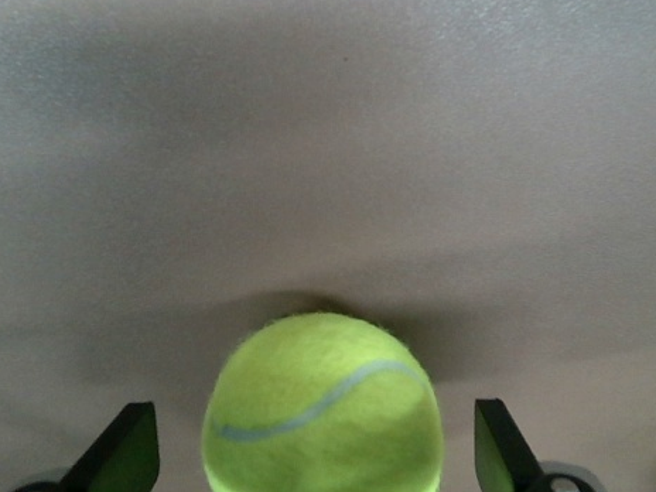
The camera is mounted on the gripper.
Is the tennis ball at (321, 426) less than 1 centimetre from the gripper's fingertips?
No
